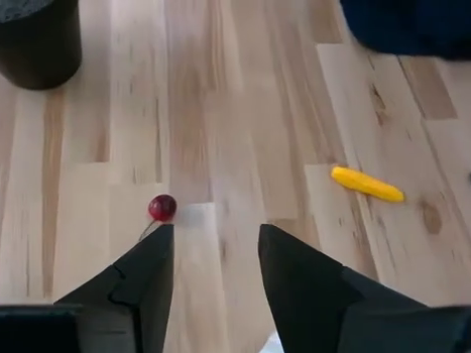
| Euclidean distance to the red cherry @ (x=162, y=207) from fingertips (inches) | 6 |
